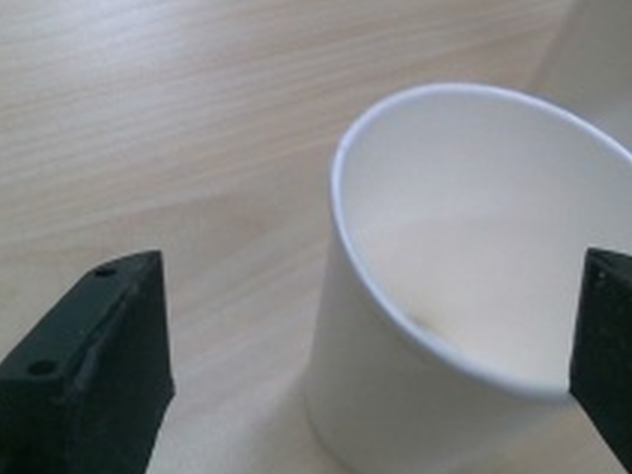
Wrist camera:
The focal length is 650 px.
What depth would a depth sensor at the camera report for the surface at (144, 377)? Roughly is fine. Its depth is about 9 centimetres.
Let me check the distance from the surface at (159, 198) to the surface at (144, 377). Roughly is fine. Estimated: 16 centimetres.
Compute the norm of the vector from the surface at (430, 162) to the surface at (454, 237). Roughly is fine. Best guess: 3 centimetres.
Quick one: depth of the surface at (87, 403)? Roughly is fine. Around 7 centimetres.
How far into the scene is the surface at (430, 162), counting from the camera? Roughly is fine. It's about 17 centimetres away.
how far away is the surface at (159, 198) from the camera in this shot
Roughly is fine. The surface at (159, 198) sits about 24 centimetres away.
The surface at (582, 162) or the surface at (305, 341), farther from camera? The surface at (305, 341), I'd say.
